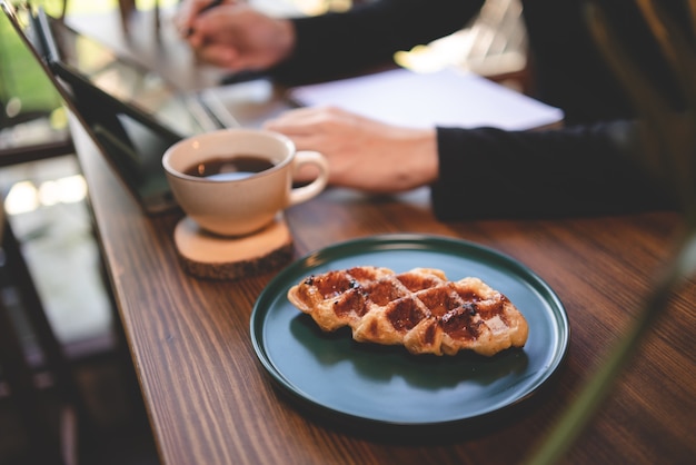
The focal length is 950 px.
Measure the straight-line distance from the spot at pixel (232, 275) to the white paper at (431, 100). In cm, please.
36.8 cm
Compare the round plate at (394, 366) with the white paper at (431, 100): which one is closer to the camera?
The round plate
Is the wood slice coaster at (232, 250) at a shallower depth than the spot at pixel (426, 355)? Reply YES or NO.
NO
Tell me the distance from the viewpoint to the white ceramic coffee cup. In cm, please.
70.2 cm
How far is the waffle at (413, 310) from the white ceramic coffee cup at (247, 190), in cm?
15.8 cm
